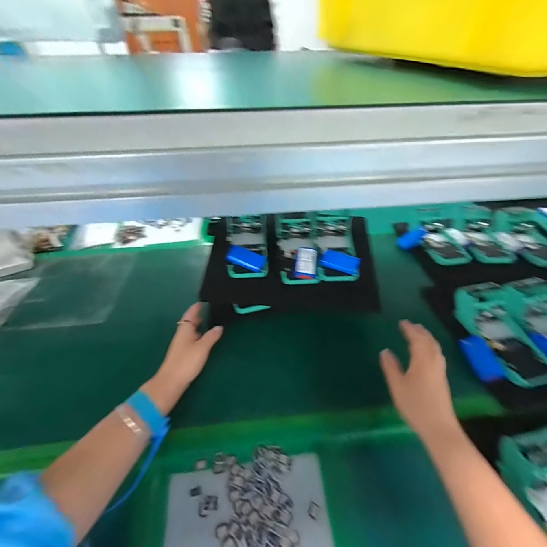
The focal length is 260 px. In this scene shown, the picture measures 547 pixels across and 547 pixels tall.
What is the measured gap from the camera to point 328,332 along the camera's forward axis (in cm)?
49.6

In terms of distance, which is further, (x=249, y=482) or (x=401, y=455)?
(x=401, y=455)

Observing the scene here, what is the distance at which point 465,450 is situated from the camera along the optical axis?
27.1 cm

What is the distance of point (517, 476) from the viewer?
1.037 feet

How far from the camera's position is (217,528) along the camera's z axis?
0.312 metres

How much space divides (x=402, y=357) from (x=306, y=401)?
187 mm

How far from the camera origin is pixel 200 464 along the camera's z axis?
359 mm

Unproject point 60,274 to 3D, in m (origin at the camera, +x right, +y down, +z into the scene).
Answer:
(-0.491, 0.002, 0.602)

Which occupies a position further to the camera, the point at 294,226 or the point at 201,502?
the point at 294,226

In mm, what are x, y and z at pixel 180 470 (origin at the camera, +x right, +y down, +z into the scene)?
(-126, 266, 353)

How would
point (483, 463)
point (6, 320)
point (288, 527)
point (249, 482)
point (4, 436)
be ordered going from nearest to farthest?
1. point (483, 463)
2. point (288, 527)
3. point (249, 482)
4. point (4, 436)
5. point (6, 320)

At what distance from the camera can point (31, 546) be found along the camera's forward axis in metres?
0.209

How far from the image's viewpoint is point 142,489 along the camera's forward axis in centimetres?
33.3

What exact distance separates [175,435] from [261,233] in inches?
15.40

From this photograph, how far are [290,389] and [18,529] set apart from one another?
347 mm

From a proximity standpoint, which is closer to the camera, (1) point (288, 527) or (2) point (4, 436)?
(1) point (288, 527)

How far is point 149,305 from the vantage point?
630mm

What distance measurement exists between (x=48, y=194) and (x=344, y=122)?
0.558ft

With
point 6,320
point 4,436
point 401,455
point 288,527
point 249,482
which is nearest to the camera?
point 288,527

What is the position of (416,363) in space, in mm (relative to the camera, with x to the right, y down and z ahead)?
(191, 120, 349)

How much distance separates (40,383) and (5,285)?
0.244 meters

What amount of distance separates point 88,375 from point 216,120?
62.4 centimetres

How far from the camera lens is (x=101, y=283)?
0.600m
